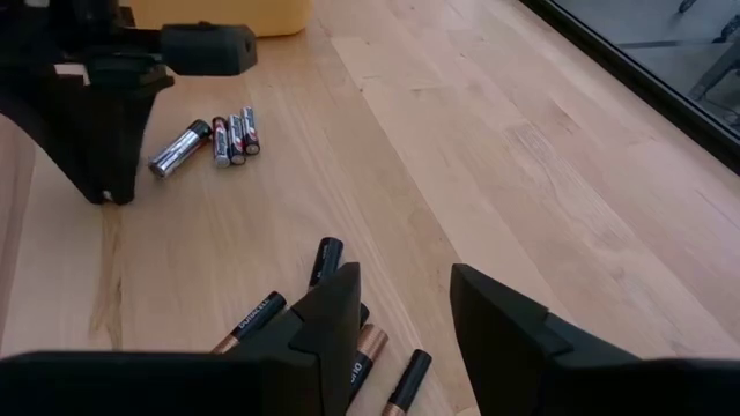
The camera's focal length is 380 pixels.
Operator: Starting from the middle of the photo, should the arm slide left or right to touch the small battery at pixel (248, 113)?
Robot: left
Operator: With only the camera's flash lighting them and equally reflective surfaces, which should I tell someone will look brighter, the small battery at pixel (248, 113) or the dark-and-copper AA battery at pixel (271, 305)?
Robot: the dark-and-copper AA battery
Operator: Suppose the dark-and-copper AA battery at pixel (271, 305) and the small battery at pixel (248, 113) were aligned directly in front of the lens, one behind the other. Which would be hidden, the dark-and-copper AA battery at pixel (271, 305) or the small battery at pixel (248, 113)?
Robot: the small battery
